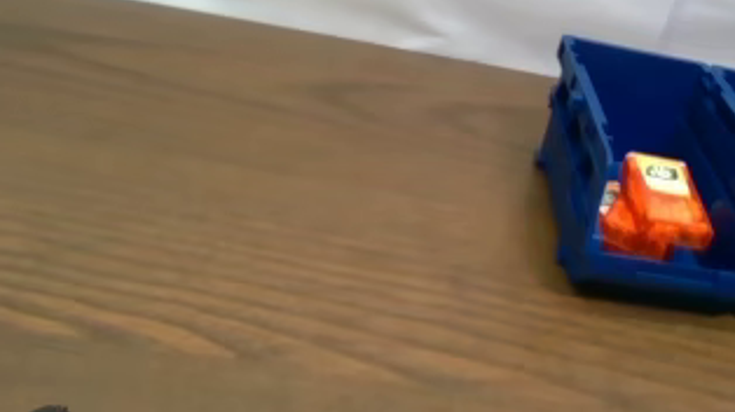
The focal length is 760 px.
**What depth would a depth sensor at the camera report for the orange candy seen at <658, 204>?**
39.1 centimetres.

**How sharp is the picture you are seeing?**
Rather soft and blurry

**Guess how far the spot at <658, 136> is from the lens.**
I'd say 49.9 centimetres.

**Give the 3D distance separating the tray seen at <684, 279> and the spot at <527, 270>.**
That's roughly 8.0 centimetres.

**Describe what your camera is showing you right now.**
A brown wood-grain surface fills most of the view, with a white, slightly creased backdrop along the top. At the right is a dark blue plastic bin holding orange packages, and part of another blue bin is cut off at the edge. A small dark shape just peeks in at the bottom left.

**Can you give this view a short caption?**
Orange packages sit in a blue bin on a wood-grain tabletop.

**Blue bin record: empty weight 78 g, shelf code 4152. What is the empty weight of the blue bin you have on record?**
78 g

